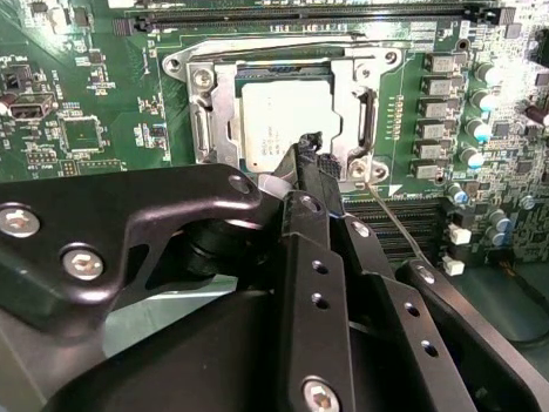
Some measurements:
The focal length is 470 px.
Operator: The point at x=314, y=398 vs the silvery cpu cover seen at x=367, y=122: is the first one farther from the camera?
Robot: no
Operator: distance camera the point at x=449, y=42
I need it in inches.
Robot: 7.9 in, roughly.
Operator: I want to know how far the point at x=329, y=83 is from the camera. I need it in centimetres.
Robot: Around 20.0 cm.
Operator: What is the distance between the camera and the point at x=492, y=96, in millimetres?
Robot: Looks like 206 mm.
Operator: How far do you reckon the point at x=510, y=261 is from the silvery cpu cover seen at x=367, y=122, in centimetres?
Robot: 12.7 cm
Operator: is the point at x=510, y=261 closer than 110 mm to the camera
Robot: no
